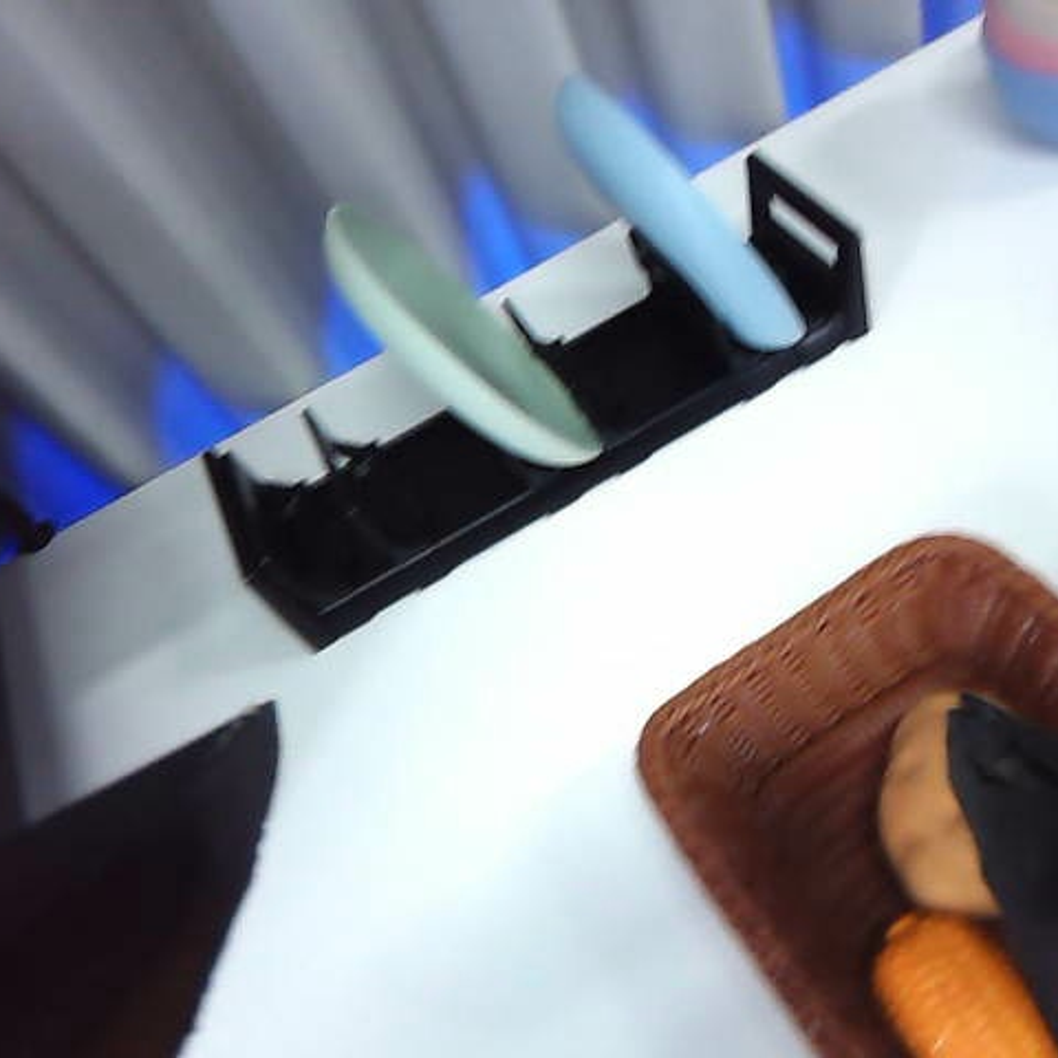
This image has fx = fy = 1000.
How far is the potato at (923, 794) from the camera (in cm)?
41.4
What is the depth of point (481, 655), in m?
0.580
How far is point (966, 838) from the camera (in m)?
0.386
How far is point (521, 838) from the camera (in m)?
0.508
